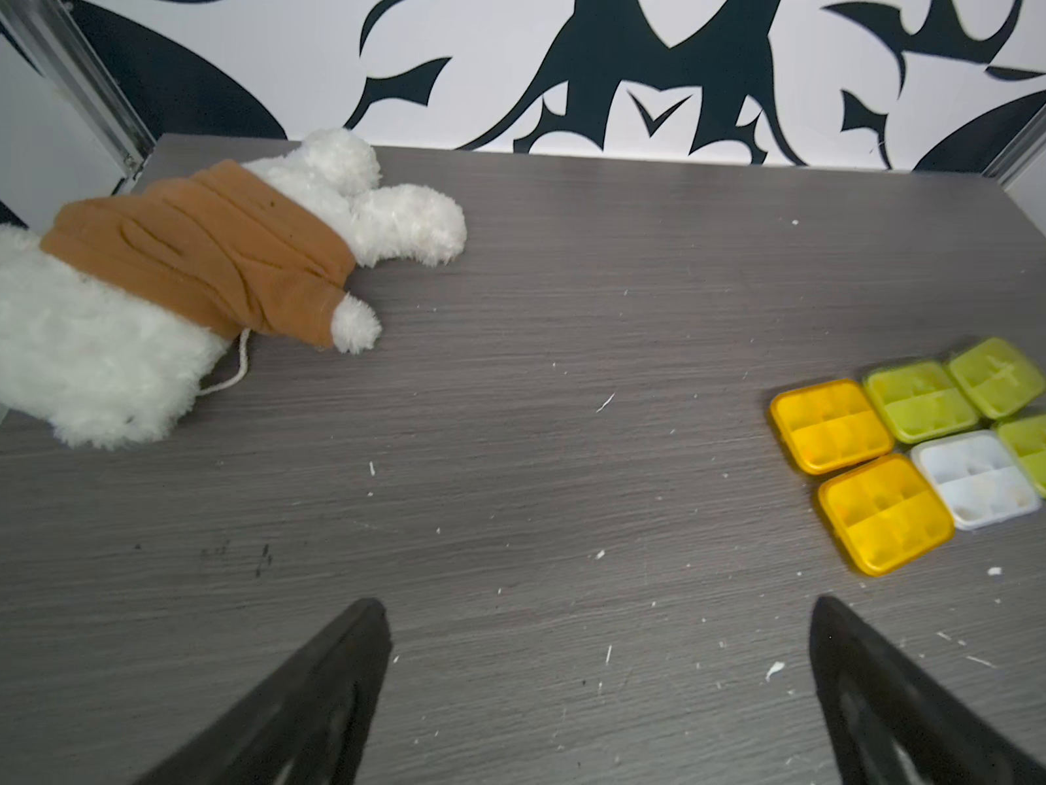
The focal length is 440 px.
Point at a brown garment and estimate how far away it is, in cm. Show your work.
Position in the image: (212, 246)
Endpoints: (177, 313), (243, 169)
Size in pixels = sqrt((243 - 177)**2 + (313 - 169)**2) = 158 px
Real size ~ 11.3 cm
Depth = focal length * real size / size in pixels = 440 * 11.3 / 158 = 31.5 cm
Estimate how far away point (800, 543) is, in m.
0.339
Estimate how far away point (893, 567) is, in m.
0.321
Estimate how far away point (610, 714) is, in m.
0.264
